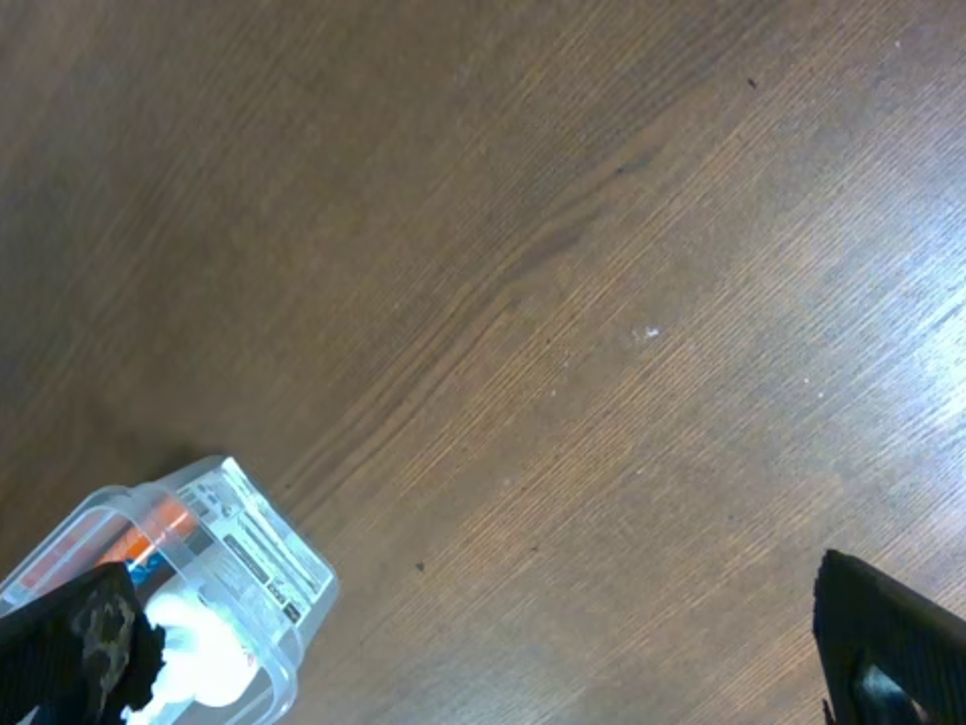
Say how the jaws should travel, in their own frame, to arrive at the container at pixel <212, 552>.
119 mm to the left / 149 mm down / 181 mm forward
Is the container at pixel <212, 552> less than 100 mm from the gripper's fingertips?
no
